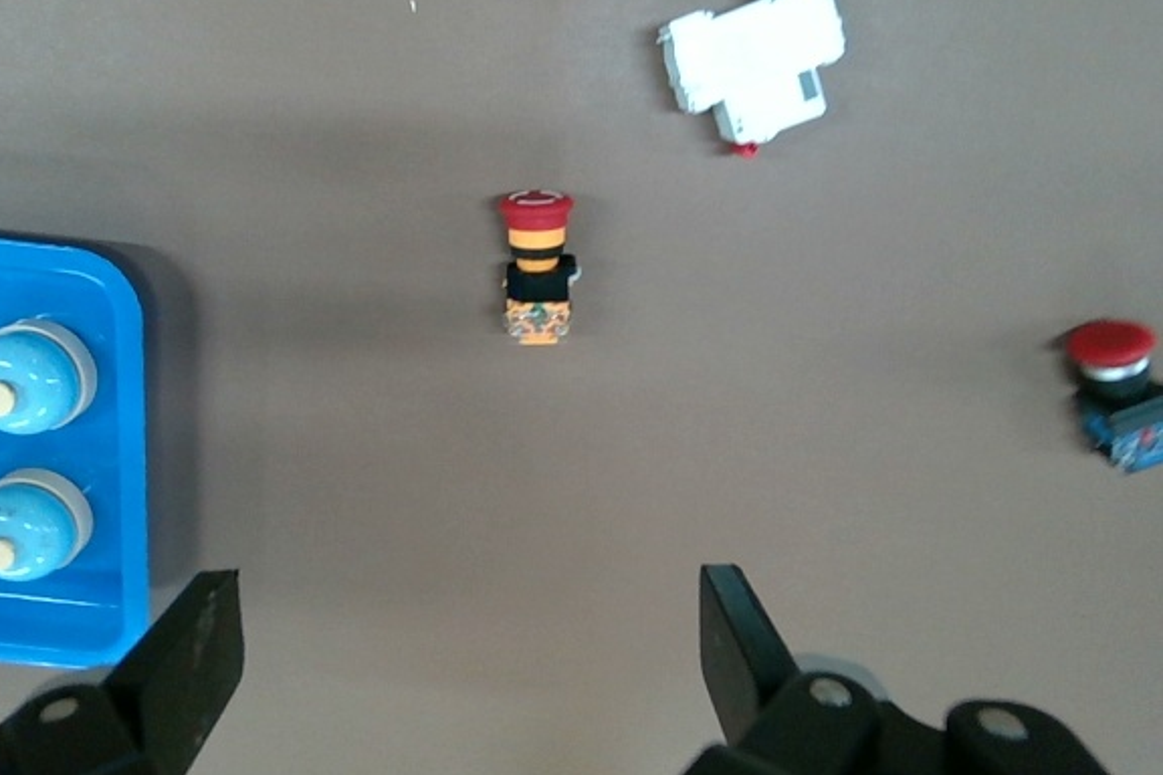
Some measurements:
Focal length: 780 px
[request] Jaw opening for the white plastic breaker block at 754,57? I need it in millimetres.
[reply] Something like 83 millimetres.
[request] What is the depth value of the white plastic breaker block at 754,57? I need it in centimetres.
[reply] Around 36.6 centimetres.
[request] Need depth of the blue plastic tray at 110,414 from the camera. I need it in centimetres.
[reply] About 45.4 centimetres.
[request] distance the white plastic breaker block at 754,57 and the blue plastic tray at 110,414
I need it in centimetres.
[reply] approx 40.4 centimetres
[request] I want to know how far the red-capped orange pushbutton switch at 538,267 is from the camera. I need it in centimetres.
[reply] That's 40.1 centimetres.
